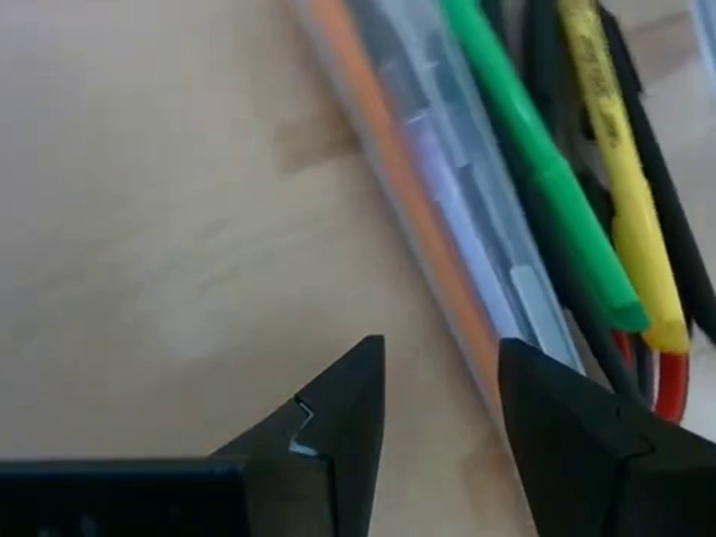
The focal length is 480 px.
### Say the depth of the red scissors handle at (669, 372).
The estimated depth of the red scissors handle at (669, 372) from the camera is 14.4 cm.

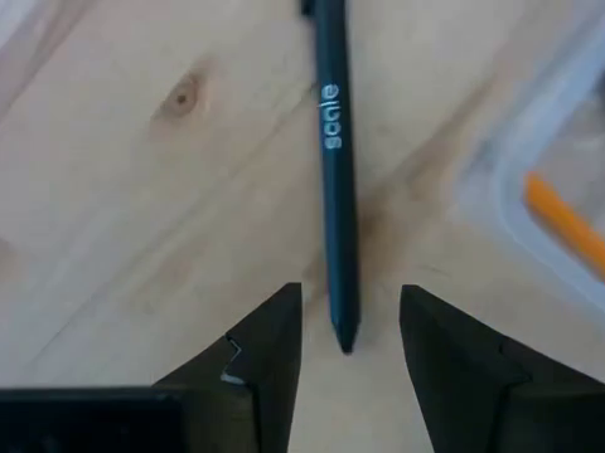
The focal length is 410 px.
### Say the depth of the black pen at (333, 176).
The estimated depth of the black pen at (333, 176) from the camera is 12.5 cm.

